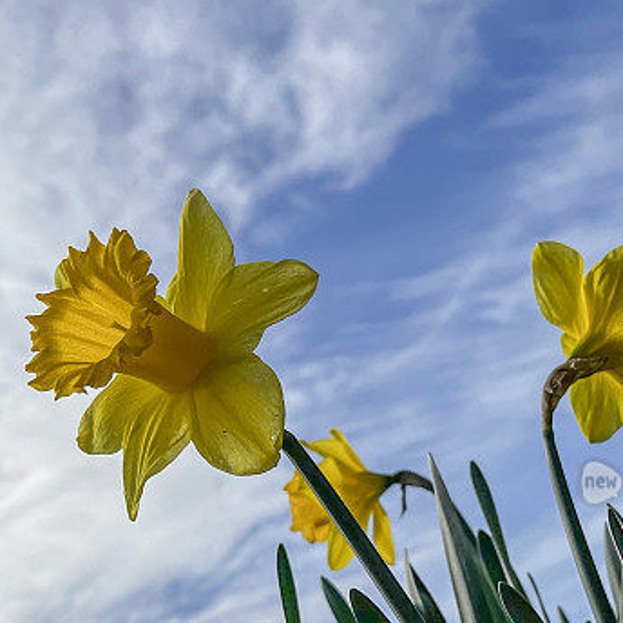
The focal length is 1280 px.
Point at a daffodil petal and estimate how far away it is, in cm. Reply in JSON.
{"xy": [136, 431], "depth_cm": 39.7}
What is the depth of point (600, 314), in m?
0.446
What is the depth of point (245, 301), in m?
0.380
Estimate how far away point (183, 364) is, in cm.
38.5
